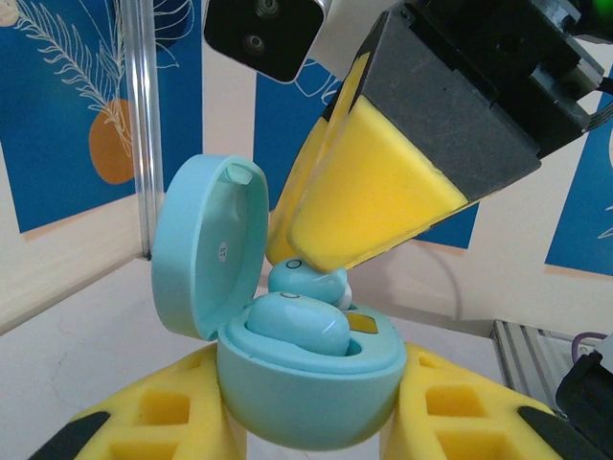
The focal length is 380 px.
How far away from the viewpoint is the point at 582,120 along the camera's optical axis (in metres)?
0.107

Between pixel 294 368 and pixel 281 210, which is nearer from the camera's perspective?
pixel 294 368

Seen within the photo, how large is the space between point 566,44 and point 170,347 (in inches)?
22.24

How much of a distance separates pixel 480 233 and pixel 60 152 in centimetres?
71.3

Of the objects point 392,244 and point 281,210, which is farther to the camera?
point 281,210

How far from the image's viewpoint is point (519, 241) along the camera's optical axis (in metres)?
0.630

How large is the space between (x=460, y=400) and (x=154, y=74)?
0.808 m

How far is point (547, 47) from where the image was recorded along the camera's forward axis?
0.330 ft

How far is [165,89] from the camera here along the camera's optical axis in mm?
738

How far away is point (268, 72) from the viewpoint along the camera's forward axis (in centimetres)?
15.4

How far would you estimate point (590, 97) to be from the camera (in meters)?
0.542

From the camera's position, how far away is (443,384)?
7.2cm

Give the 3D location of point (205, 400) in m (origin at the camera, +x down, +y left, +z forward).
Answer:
(0.031, 0.019, 0.068)

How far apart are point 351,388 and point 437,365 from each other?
2.4cm

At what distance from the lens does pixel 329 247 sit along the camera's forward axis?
89 millimetres

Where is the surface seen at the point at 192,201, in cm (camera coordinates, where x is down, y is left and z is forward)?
(-0.6, 2.5, 8.1)

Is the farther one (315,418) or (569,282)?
(569,282)

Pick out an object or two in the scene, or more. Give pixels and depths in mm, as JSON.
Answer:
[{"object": "teal charging case", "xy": [306, 388], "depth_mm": 65}]
